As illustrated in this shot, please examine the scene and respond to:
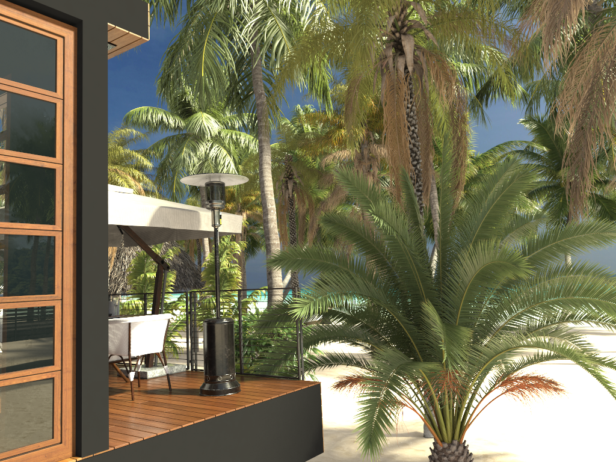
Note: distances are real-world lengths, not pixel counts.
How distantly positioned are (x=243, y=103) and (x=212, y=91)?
4346 millimetres

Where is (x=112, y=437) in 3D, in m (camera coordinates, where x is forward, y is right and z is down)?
(3.83, -1.40, 1.56)

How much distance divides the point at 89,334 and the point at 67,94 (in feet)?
5.35

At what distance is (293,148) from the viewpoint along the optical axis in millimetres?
24117

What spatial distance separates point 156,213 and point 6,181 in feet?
7.13

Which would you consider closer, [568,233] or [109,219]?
[109,219]

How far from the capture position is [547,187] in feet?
95.6

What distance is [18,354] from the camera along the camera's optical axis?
10.6ft

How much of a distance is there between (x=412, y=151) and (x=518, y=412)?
6337 mm

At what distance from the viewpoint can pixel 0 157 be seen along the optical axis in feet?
10.7

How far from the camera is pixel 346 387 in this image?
7046 mm

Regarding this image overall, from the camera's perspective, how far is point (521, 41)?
9.13 metres

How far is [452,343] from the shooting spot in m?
5.10

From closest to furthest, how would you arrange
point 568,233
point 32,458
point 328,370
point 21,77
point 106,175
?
point 32,458
point 21,77
point 106,175
point 568,233
point 328,370

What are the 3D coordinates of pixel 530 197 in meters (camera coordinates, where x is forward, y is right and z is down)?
(28.84, 12.05, -1.29)

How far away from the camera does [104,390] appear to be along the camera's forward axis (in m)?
3.57

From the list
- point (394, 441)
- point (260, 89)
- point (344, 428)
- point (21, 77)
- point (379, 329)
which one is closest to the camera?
point (21, 77)

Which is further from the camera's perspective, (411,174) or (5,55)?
(411,174)

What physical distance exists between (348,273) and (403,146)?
9.32ft

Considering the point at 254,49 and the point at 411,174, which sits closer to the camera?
the point at 411,174

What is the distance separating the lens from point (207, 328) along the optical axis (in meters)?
5.22

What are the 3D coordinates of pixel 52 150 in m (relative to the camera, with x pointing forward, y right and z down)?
(3.54, -1.70, -0.47)

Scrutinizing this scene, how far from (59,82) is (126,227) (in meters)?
3.10
